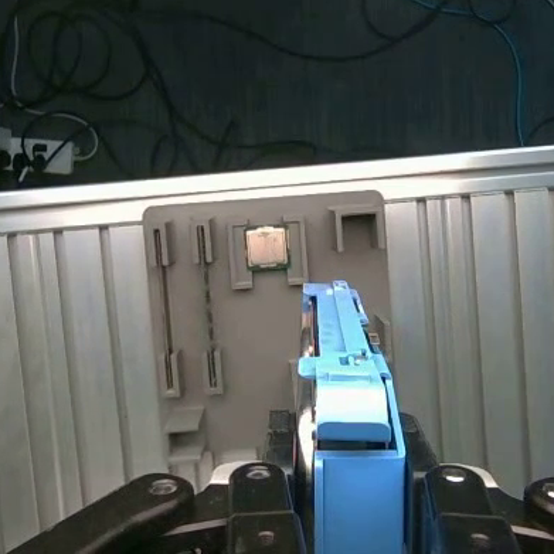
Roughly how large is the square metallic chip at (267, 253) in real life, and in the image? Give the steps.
Actual size: about 3.7 cm
Opposite edges: (267, 225), (267, 269)
Apparent size = 269 - 225 = 44 px
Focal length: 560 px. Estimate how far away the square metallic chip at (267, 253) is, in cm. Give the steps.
Depth = focal length * actual size / apparent size = 560 * 3.7 / 44 = 47.1 cm
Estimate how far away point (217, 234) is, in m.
0.47
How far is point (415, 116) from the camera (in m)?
1.32
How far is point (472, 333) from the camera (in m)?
0.50
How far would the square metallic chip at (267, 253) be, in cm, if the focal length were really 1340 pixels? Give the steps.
Depth = focal length * actual size / apparent size = 1340 * 3.7 / 44 = 112.7 cm
